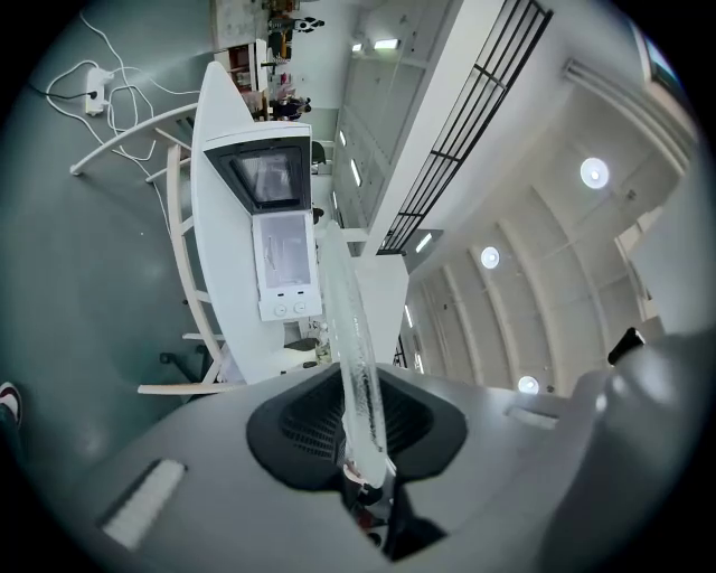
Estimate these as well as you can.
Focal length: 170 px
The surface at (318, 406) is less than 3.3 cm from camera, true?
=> no
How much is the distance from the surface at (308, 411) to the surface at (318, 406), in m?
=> 0.009 m
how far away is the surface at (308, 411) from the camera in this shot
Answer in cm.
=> 6.7 cm
